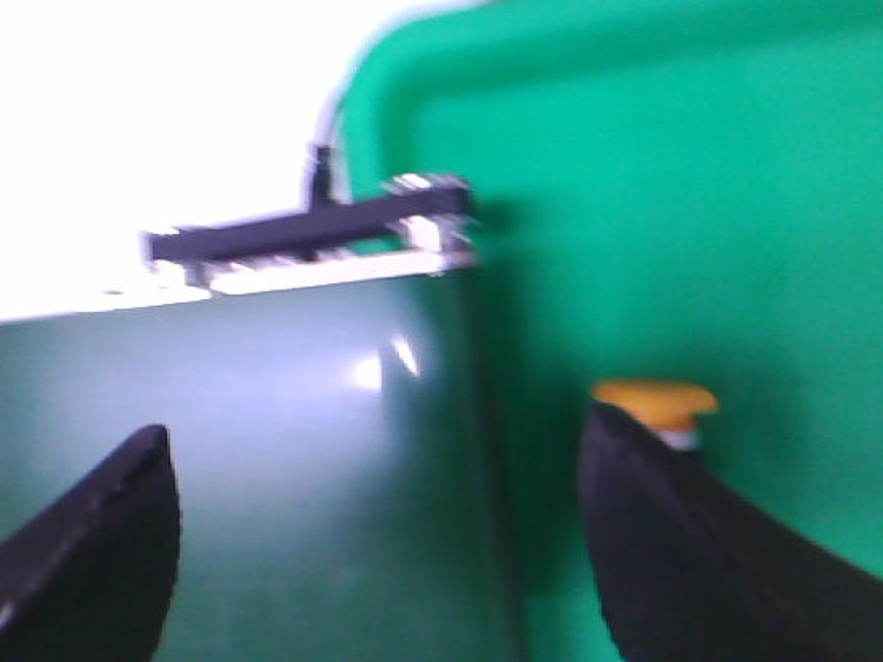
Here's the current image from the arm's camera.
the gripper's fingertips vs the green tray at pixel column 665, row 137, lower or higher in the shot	lower
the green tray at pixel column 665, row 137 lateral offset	10.2 cm right
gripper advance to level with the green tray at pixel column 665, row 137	18.3 cm
